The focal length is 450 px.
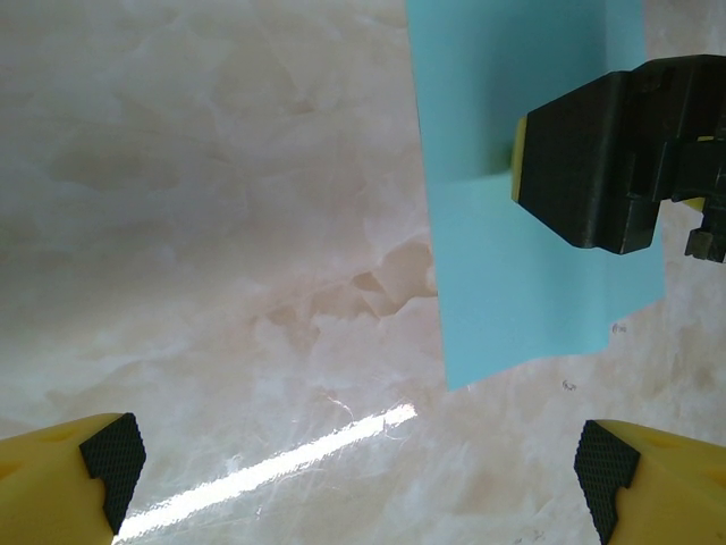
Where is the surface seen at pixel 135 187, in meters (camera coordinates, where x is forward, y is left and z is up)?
(0.139, 0.069, 0.028)

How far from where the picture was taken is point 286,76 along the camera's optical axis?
0.527 feet

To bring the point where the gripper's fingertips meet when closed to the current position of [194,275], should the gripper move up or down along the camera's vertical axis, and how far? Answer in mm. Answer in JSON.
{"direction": "up", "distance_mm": 35}

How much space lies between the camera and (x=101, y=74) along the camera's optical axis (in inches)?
5.24

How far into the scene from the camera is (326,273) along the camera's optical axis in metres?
0.172

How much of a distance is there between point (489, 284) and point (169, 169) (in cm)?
14.8

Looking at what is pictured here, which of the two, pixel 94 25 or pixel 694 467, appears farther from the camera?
pixel 94 25

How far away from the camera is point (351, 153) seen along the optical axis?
0.573 ft

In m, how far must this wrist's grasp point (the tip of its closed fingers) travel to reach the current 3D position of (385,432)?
0.100

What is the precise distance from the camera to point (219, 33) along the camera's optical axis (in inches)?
5.86

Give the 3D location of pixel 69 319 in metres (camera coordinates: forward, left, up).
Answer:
(0.132, 0.085, -0.013)

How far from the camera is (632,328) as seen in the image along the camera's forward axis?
0.274 m

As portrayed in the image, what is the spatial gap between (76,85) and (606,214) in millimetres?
179

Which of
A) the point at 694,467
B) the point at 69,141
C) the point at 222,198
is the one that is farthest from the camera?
the point at 222,198

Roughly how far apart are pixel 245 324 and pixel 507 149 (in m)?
0.149

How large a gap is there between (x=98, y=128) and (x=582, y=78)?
236 millimetres

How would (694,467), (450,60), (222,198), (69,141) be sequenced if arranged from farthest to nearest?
(450,60)
(222,198)
(69,141)
(694,467)

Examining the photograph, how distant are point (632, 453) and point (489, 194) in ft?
0.499

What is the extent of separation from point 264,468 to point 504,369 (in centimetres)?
12.4

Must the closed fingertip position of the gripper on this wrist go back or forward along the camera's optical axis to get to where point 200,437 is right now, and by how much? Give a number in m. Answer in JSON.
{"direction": "forward", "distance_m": 0.058}

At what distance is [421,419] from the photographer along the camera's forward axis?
0.197 meters

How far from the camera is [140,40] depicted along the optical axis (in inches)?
5.42

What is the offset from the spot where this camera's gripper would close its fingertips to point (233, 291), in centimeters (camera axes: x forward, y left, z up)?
(6.1, 4.3, 2.9)

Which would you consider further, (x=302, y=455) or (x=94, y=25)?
(x=302, y=455)

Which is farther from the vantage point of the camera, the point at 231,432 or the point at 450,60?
the point at 450,60

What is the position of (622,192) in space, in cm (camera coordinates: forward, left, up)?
(15.4, -9.3, 2.9)

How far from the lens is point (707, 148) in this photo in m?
0.135
